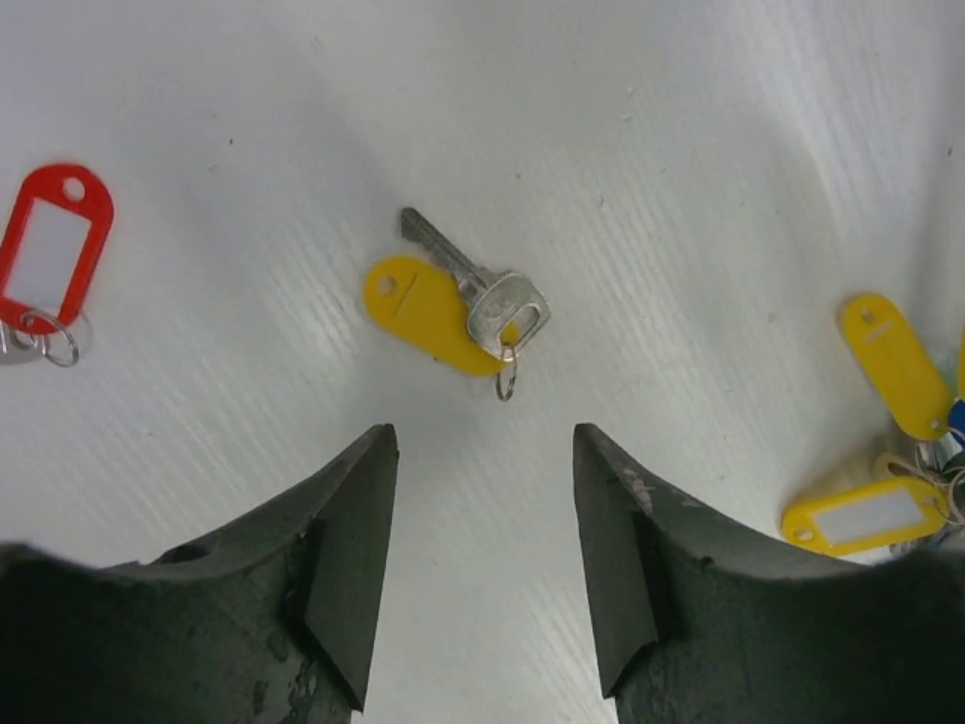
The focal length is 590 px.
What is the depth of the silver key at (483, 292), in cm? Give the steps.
Physical size ~ 5.2 cm
Edge pixels: (402, 211), (530, 339)
Size in pixels = sqrt((530 - 402)**2 + (339 - 211)**2) = 181 px
Distance = focal length * physical size / size in pixels = 590 * 5.2 / 181 = 17.0 cm
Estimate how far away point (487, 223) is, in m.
0.168
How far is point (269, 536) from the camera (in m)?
0.081
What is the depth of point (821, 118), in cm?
16.8
